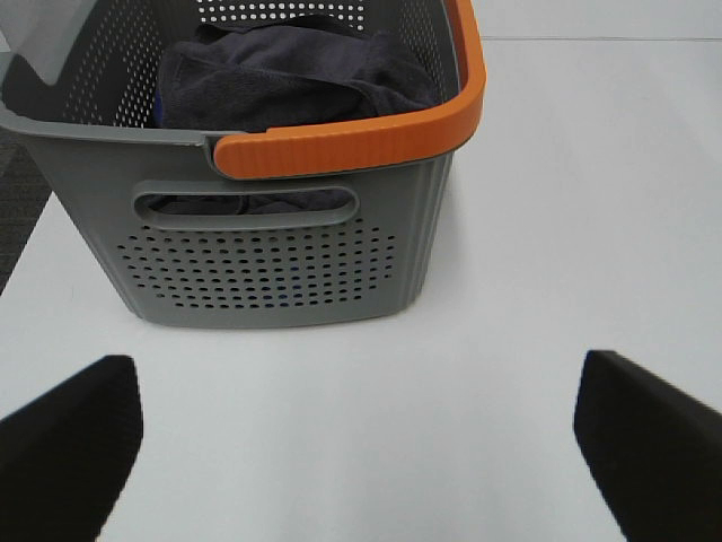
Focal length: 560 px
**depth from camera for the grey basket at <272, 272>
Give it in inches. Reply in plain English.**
The grey basket at <272, 272> lies at roughly 13.8 inches from the camera.

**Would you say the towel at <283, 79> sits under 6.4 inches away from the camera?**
no

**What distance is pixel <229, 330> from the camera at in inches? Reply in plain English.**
From the lens, pixel <229, 330> is about 16.2 inches away.

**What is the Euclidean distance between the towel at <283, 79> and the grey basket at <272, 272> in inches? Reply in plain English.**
Measured in 3D, the distance from the towel at <283, 79> to the grey basket at <272, 272> is 5.6 inches.

